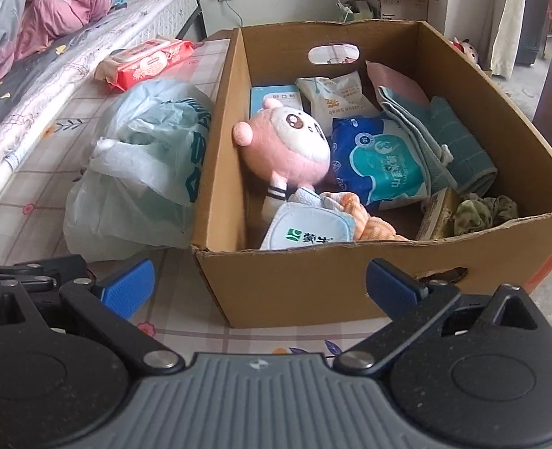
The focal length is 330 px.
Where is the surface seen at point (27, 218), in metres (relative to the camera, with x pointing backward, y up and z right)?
(-0.373, -0.002, -0.348)

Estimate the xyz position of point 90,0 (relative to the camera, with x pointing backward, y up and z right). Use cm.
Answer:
(-88.4, 81.0, -68.9)

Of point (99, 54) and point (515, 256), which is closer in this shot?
point (515, 256)

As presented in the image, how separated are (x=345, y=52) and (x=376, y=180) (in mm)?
257

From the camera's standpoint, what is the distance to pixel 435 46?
37.3 centimetres

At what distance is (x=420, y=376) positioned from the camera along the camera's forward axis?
0.053 metres

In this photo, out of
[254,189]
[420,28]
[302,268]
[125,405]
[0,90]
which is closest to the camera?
[125,405]

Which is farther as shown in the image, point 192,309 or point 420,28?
point 420,28

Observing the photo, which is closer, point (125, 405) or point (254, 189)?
point (125, 405)

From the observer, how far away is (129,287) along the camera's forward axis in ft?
0.331

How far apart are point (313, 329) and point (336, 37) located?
40.0 centimetres

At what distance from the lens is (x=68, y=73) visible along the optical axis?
57.5 cm

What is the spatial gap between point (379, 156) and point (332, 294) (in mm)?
174

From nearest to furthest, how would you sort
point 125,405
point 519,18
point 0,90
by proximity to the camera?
point 125,405, point 0,90, point 519,18

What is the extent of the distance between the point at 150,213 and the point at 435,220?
0.807ft

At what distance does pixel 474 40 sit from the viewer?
4.337 ft

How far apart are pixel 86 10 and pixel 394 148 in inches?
49.03

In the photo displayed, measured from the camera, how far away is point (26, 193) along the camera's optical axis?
0.403 m

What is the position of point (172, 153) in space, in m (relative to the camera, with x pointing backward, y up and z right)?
(-0.272, 0.060, -0.089)

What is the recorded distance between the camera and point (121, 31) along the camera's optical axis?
2.555 ft

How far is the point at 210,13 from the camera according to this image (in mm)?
1782

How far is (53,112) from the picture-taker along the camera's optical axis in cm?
53.3

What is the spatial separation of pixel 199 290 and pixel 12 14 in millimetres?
1090
